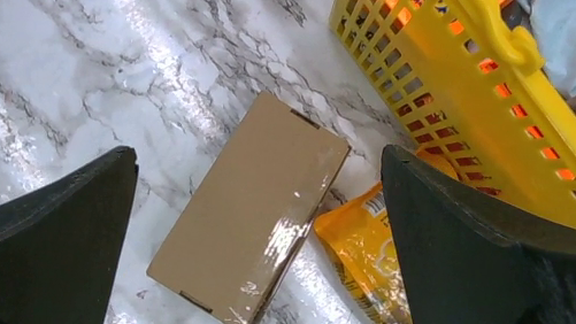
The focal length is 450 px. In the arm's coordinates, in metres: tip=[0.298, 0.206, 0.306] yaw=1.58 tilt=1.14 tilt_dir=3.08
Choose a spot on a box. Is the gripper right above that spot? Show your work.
Box: at (248, 226)
Spot straight below the gripper: (222, 194)
Gap right in the image ≈ 0.023 m
Gap up in the image ≈ -0.026 m
Image right, in the arm's axes = (cos(yaw), sin(yaw)) = (cos(1.58), sin(1.58)) = (-0.009, 1.000)
Image up, in the arm's axes = (-sin(yaw), cos(yaw)) = (-1.000, -0.009)
Move = gap right * image right + gap up * image up = 0.023 * (-0.009, 1.000) + (-0.026) * (-1.000, -0.009) = (0.026, 0.023) m
Goal = tip + move = (0.298, 0.206) + (0.026, 0.023) = (0.324, 0.229) m
Distance to move = sqrt(0.026^2 + 0.023^2) = 0.035 m
Lined up (within 0.02 m)? 0.035 >= 0.02, so no
